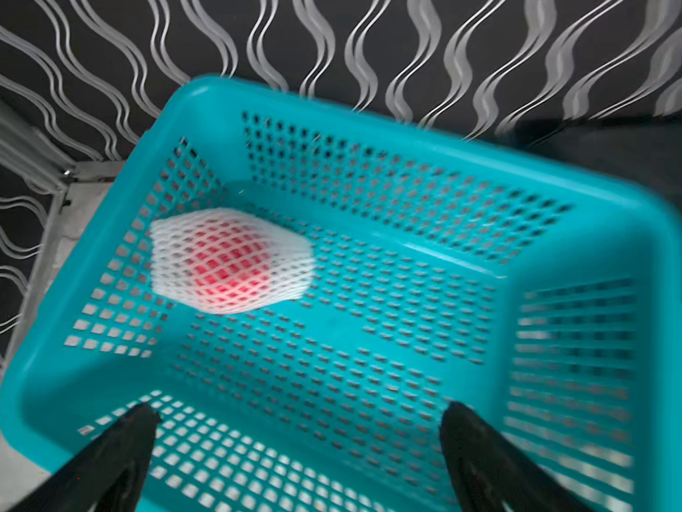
<question>Tell me how far the end effector's fingertips are from the teal basket at x=502, y=291. [cm] Round it.</question>
<answer>26 cm</answer>
